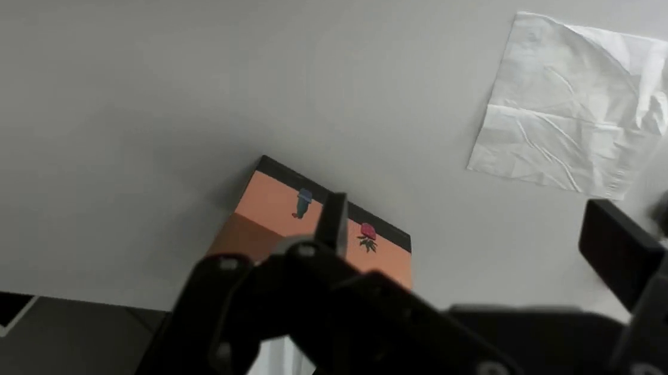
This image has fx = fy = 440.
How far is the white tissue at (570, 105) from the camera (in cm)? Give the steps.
Actual size ≈ 21.7 cm
Opposite edges: (493, 89), (666, 127)
Size in the image = √((666 - 493)² + (127 - 89)²) = 177 px
Distance from the camera = focal length · actual size / size in the image = 440 · 21.7 / 177 = 53.9 cm
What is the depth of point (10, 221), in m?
0.633
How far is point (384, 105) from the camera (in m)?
0.525
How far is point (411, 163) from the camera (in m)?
0.567
